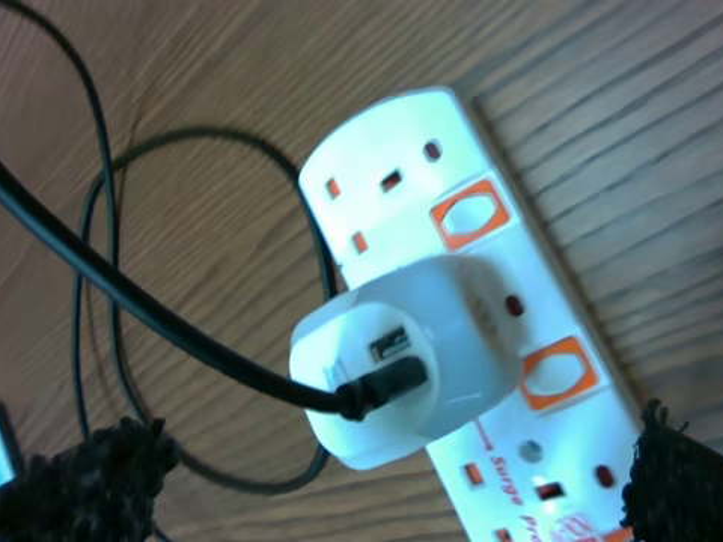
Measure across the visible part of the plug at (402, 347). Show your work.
Actual size: about 4.6 cm
Edges: (372, 280), (442, 435)
Size in pixels = sqrt((442 - 372)^2 + (435 - 280)^2) = 170 px
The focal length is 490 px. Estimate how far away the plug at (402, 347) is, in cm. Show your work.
Distance from the camera = focal length * actual size / size in pixels = 490 * 4.6 / 170 = 13.3 cm
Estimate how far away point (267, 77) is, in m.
0.220
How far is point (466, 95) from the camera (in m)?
0.173
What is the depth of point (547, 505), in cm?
14.7
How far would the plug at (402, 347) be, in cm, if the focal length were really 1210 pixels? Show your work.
Distance from the camera = focal length * actual size / size in pixels = 1210 * 4.6 / 170 = 32.7 cm
